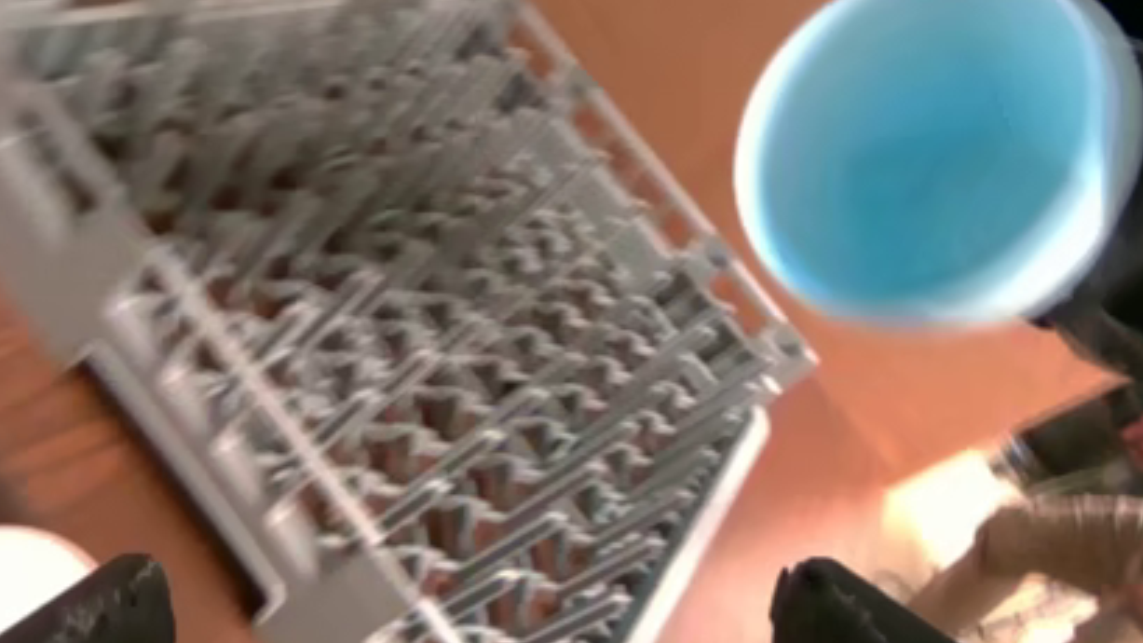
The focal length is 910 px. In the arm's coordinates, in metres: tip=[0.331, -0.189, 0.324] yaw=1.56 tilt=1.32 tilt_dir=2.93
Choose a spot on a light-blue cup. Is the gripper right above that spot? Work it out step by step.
Light-blue cup: at (943, 124)
Spot straight below the gripper: below the image
Gap right in the image ≈ 0.100 m
Gap up in the image ≈ 0.128 m
Image right, in the arm's axes = (cos(yaw), sin(yaw)) = (cos(1.56), sin(1.56)) = (0.011, 1.000)
Image up, in the arm's axes = (-sin(yaw), cos(yaw)) = (-1.000, 0.011)
Move = gap right * image right + gap up * image up = 0.100 * (0.011, 1.000) + 0.128 * (-1.000, 0.011) = (-0.127, 0.101) m
New position = tip + move = (0.331, -0.189) + (-0.127, 0.101) = (0.204, -0.088) m
Length of the move = sqrt((-0.127)^2 + 0.101^2) = 0.162 m
Lined up (within 0.02 m)? 0.162 >= 0.02, so no
